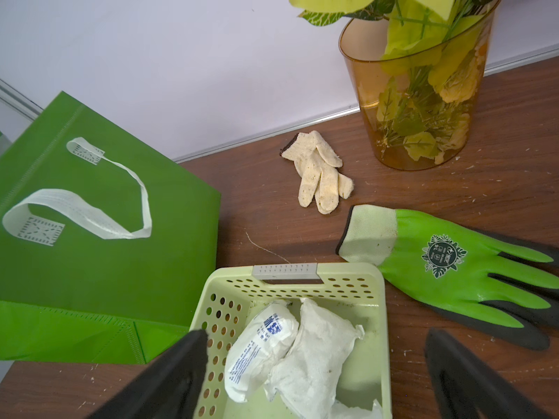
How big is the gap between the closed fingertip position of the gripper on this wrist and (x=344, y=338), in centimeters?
17.1

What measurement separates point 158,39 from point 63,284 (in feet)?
1.416

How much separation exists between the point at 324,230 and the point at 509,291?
0.218 m

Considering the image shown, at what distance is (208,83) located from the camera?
52.0 centimetres

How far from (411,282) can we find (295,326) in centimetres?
13.5

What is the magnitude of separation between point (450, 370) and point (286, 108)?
52.1 centimetres

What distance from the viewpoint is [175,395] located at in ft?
0.255

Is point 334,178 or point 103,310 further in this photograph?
point 334,178

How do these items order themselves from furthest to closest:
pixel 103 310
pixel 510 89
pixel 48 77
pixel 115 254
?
pixel 48 77, pixel 510 89, pixel 115 254, pixel 103 310

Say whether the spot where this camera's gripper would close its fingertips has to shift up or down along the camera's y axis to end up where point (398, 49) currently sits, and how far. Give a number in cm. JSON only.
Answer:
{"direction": "up", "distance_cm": 19.1}

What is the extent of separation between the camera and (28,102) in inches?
26.52

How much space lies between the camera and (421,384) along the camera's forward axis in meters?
0.208

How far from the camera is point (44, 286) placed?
0.760ft

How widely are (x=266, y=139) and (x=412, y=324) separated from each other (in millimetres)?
467

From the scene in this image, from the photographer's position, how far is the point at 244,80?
496mm

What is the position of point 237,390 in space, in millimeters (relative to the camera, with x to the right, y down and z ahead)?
(-42, 171, 243)

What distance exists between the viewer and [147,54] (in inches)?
19.74

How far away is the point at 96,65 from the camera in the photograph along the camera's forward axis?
0.548 metres

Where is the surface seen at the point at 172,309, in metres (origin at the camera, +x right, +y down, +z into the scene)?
(-0.130, 0.115, 0.305)

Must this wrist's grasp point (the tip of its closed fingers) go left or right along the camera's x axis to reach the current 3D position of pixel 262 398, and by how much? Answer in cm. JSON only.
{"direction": "left", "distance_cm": 2.9}

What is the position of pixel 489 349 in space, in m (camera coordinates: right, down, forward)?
(0.193, 0.120, 0.195)

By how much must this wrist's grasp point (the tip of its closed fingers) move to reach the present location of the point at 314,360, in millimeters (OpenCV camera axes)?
(25, 91, 138)

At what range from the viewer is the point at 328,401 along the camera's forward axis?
0.722 feet

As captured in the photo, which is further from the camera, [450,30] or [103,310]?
[103,310]

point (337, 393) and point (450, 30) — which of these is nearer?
point (450, 30)

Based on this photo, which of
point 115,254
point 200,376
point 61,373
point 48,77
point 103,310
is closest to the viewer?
point 200,376

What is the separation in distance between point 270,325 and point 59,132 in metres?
0.310
